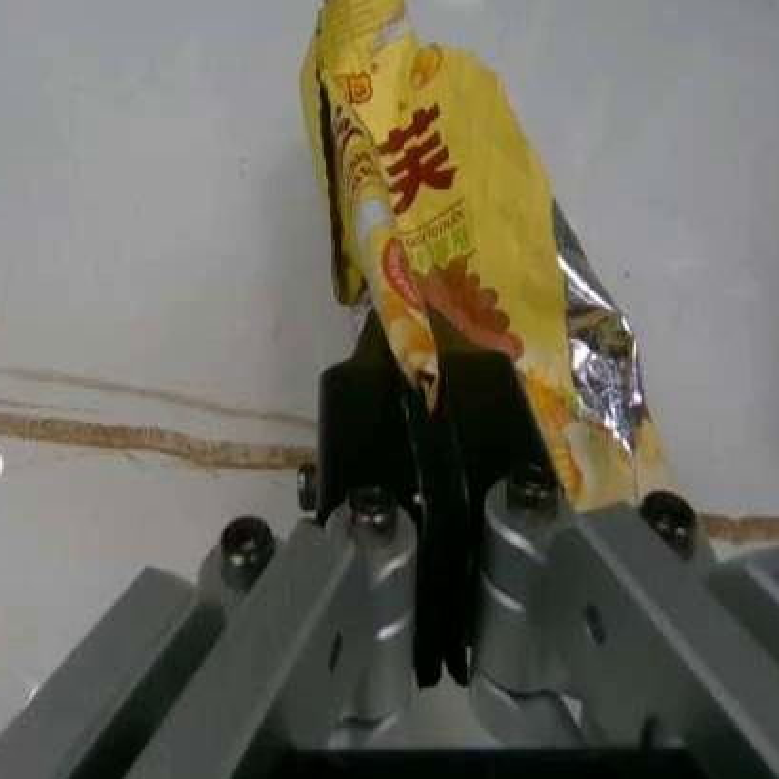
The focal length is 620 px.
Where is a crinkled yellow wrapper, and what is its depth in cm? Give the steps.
Pixel: (433, 178)
Edge pixels: (341, 299), (551, 213)
Span in pixels = √((551 − 341)² + (299 − 213)²) = 227 px
Real span ≈ 4.8 cm
Depth = focal length × real span ÷ span in pixels = 620 × 4.8 ÷ 227 = 13.1 cm
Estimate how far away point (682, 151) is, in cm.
19.1
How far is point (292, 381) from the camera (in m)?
0.143
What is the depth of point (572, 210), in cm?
17.5
